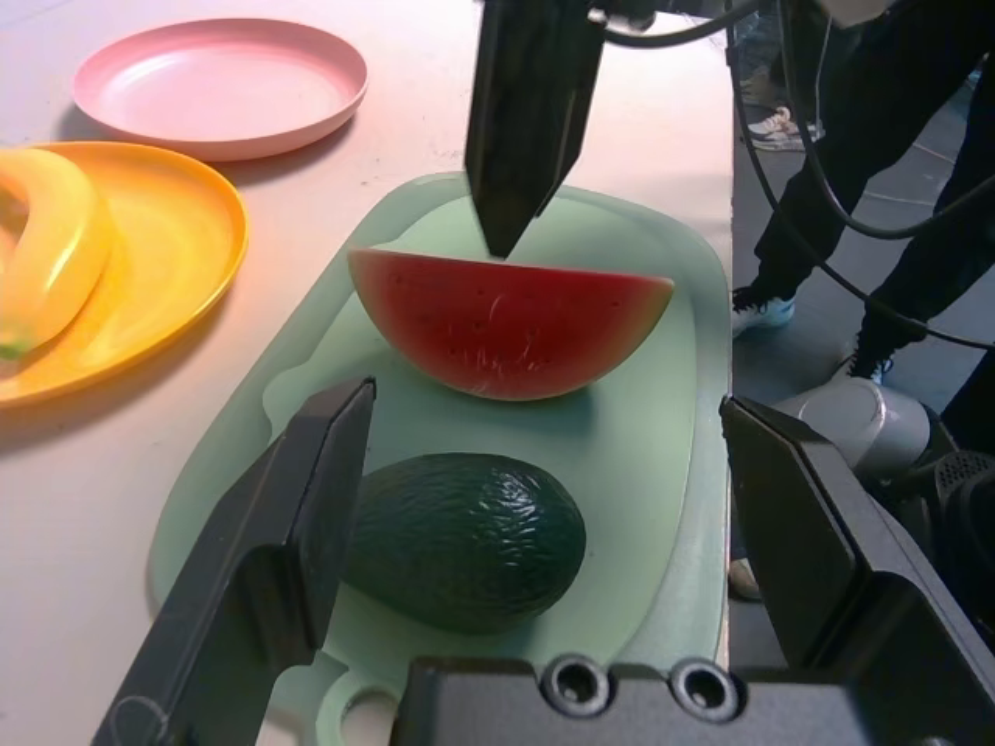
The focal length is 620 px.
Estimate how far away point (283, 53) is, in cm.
50.4
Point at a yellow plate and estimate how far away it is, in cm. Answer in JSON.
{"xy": [178, 210], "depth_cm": 35.8}
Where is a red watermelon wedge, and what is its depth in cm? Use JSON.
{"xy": [495, 330], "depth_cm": 21.8}
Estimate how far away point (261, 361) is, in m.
0.302
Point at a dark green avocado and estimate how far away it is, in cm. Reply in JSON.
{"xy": [468, 540], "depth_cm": 17.8}
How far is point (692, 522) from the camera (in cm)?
25.1
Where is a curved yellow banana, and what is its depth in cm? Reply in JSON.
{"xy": [50, 272], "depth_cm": 28.7}
